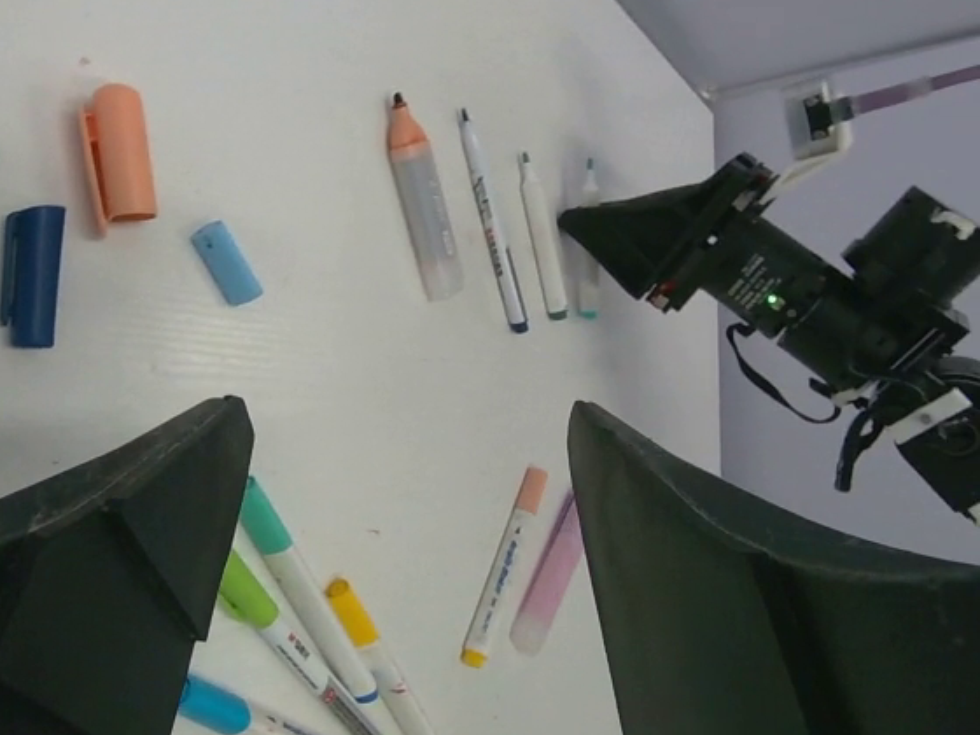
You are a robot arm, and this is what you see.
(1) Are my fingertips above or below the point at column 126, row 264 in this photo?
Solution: Below.
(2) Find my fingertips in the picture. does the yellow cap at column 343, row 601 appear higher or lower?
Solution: Lower.
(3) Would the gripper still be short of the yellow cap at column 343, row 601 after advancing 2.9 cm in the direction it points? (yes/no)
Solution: No.
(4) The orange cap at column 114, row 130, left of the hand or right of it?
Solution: left
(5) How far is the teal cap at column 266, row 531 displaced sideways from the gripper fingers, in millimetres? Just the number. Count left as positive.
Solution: +56
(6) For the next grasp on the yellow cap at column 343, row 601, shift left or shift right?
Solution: left
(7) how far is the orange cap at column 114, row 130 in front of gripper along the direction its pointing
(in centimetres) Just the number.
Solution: 9.4
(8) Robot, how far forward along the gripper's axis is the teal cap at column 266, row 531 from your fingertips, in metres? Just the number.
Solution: 0.023
